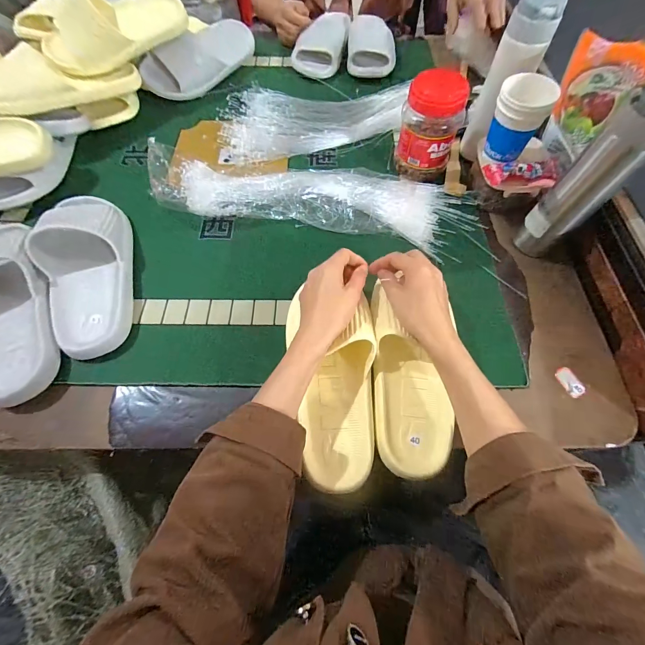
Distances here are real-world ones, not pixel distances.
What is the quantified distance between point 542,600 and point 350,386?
234 mm

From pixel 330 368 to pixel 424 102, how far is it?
42.3 cm

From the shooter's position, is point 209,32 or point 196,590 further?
point 209,32

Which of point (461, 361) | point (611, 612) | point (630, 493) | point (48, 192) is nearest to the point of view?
point (611, 612)

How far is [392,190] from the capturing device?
507mm

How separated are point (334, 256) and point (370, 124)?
0.40m

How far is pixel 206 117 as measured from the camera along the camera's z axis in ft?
2.27

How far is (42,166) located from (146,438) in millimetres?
520

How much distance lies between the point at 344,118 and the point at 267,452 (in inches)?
24.61

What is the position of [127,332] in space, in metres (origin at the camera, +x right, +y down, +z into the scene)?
(-0.260, 0.013, 0.438)

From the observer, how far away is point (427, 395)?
0.39 meters

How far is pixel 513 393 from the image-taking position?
40.4 centimetres

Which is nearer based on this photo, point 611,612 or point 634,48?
point 611,612

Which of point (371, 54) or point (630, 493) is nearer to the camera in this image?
point (371, 54)

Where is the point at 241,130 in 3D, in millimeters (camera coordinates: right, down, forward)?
(-149, -355, 591)

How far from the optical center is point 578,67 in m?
0.42

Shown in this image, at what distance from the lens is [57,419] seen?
1.348 ft

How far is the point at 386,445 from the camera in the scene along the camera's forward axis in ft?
1.16

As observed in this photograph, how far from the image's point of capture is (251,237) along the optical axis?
521 mm

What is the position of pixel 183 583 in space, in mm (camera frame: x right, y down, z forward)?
(-96, 180, 230)

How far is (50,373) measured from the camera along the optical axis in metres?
0.41

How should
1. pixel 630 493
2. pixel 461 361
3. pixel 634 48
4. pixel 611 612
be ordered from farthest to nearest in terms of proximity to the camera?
pixel 630 493 > pixel 634 48 > pixel 461 361 > pixel 611 612

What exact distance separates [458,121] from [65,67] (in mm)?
698
